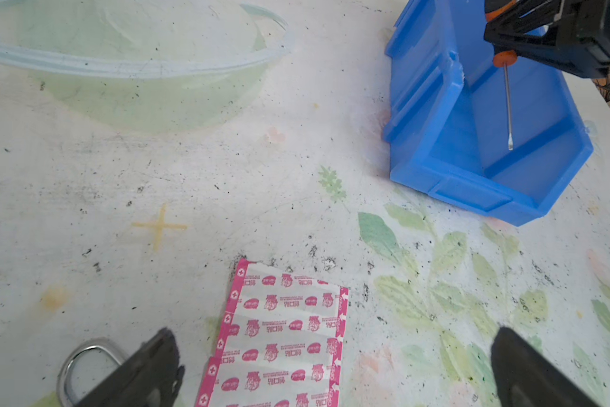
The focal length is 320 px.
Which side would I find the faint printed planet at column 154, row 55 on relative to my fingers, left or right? It's left for the faint printed planet at column 154, row 55.
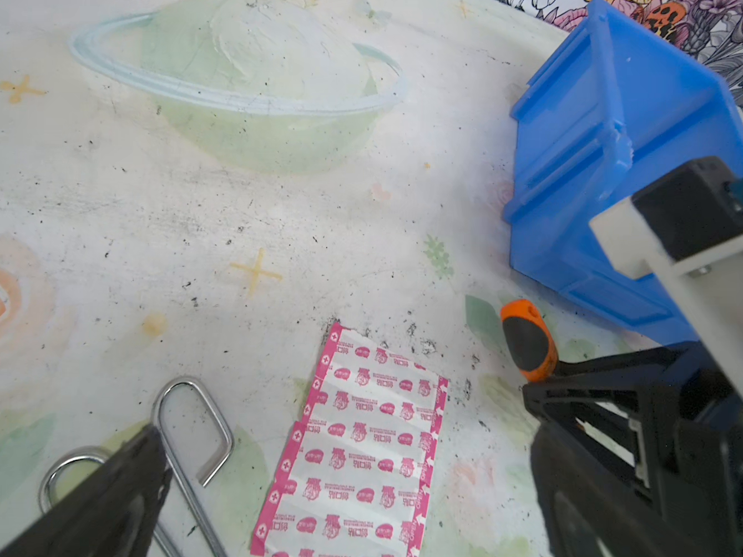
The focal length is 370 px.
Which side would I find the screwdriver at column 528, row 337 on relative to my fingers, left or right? It's right for the screwdriver at column 528, row 337.
